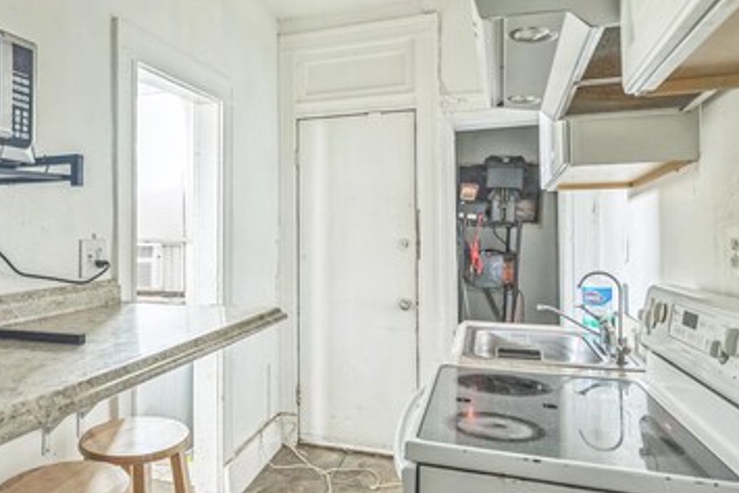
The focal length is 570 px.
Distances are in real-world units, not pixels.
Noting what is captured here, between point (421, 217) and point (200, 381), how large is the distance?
1579mm

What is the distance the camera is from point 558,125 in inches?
79.4

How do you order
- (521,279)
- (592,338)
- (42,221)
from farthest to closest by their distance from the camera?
1. (521,279)
2. (592,338)
3. (42,221)

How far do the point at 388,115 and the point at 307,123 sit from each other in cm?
52

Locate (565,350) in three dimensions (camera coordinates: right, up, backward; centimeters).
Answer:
(71, -39, -240)

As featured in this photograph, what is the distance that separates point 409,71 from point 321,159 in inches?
29.0

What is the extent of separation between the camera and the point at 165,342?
42.7 inches

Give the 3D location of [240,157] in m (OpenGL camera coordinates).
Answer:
(-0.71, 0.49, -3.01)

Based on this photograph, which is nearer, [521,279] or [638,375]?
[638,375]

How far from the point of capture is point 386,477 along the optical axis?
10.6ft

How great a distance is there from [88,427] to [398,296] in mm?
2112

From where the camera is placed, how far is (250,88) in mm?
3157

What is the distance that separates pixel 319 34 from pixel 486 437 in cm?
286

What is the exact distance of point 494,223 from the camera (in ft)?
17.1

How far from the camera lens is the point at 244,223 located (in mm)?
3069

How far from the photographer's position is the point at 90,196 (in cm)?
177

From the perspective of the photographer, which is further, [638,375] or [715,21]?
[638,375]

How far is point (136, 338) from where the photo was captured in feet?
3.78

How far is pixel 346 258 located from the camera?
11.8 ft

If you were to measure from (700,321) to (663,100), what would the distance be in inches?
23.3

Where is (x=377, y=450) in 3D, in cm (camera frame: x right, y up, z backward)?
(1, -121, -355)

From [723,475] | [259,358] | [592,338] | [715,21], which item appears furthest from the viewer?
[259,358]

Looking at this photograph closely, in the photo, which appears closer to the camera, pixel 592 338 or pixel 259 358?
pixel 592 338
